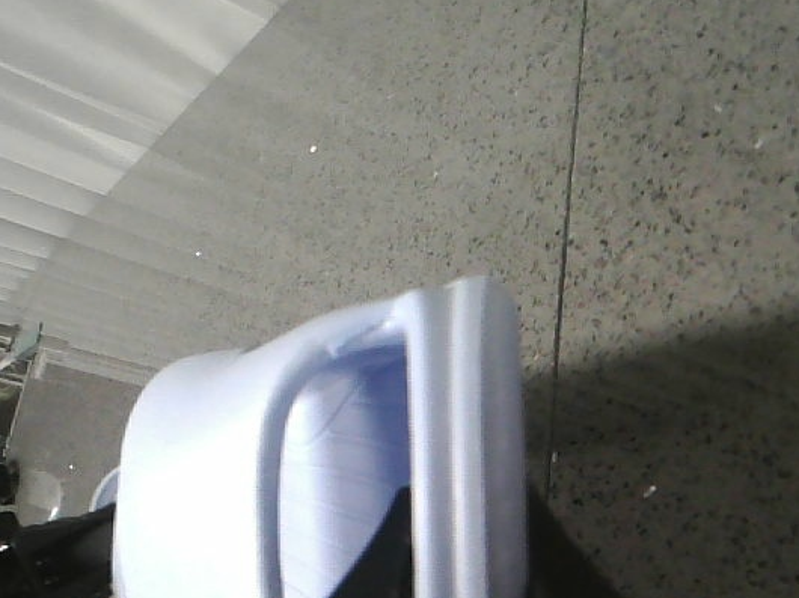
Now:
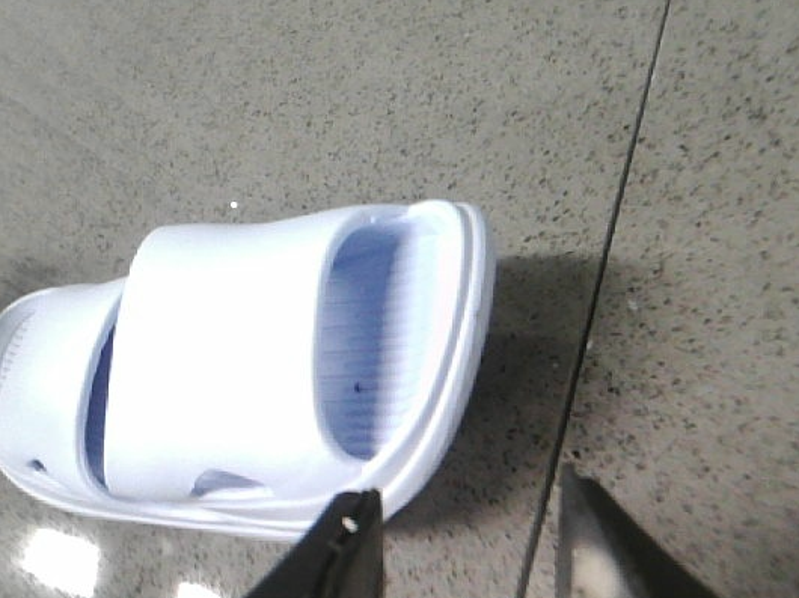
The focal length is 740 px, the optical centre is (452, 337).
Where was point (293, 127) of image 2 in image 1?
[326, 289]
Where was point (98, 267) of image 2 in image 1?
hidden
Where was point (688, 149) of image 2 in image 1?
[608, 241]
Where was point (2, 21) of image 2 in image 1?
[145, 243]
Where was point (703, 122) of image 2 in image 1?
[617, 210]
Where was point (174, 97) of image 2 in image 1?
[251, 282]
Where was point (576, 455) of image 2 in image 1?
hidden
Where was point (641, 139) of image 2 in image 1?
[570, 239]
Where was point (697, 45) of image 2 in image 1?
[603, 134]
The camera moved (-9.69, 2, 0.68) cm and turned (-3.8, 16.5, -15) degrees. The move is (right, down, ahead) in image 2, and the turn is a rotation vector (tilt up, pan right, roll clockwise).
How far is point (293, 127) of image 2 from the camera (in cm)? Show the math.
In image 1: (326, 289)
Lens distortion: small
With the camera's turn undone = (326, 289) rotated by (3.8, -16.5, 15) degrees = (115, 169)
Parallax in x = 115 - 293 = -178 px
Pixels from centre = 115 - 452 = -337 px
Depth = (focal length · move right - pixels from centre · move ahead) / parallax = (740 · (-9.69) - (-337) · 0.68) / (-178) = (-7170.6 - (-229.16)) / (-178) = -6941.44 / (-178) = 39.0 cm
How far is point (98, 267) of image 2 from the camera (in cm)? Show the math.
In image 1: hidden, so can't triangulate
Estimated depth ≈ 42.4 cm
